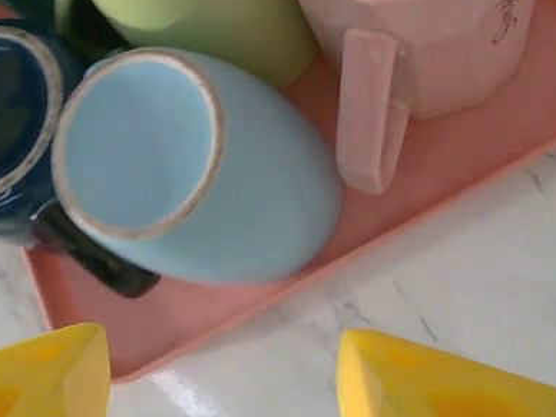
To keep the light blue mug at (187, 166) in the shot while discarding one half, left or right, which half goes? Right.
In a left-to-right scan of the image, is the light blue mug met after or before the midpoint? Before.
